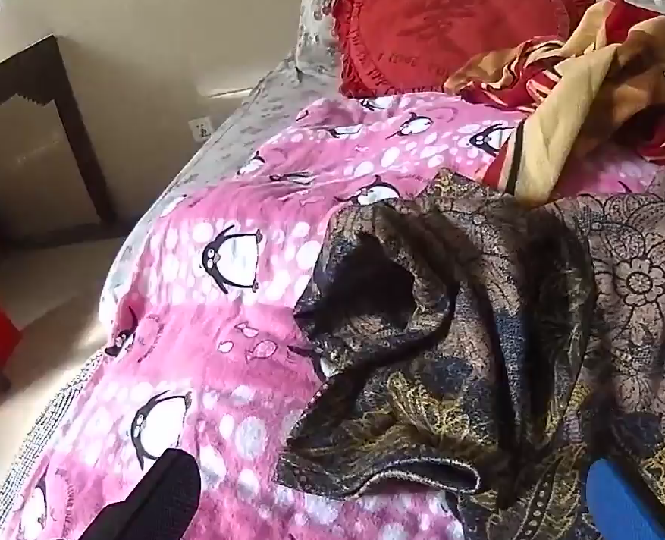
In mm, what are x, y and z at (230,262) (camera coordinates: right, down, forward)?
(-74, -6, 336)

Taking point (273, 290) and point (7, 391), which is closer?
point (273, 290)

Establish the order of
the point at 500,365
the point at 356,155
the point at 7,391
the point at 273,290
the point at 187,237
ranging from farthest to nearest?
the point at 7,391, the point at 356,155, the point at 187,237, the point at 273,290, the point at 500,365

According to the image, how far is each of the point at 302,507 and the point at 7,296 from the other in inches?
72.32

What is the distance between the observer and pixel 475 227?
0.759 ft

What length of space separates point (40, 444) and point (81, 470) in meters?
0.106

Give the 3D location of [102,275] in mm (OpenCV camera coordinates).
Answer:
(-771, -2, 1432)

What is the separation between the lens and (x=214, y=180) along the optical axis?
56.3 centimetres

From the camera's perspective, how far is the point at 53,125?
1.429 metres

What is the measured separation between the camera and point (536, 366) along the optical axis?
214 millimetres

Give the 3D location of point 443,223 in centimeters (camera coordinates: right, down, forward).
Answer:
(5.7, -2.5, 23.8)

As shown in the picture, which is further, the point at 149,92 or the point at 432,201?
the point at 149,92

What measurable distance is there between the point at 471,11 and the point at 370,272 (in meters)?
0.600

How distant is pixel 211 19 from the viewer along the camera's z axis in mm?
1183

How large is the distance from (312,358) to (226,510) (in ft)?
0.319

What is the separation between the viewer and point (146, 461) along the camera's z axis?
0.749 feet

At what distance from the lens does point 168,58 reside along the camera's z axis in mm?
1278

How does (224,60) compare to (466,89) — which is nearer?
(466,89)

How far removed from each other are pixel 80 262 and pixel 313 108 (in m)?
1.288

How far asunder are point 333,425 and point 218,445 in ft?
0.202

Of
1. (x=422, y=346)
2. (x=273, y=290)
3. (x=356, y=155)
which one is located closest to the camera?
(x=422, y=346)

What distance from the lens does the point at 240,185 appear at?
1.293ft

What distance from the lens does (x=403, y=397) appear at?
0.218 metres
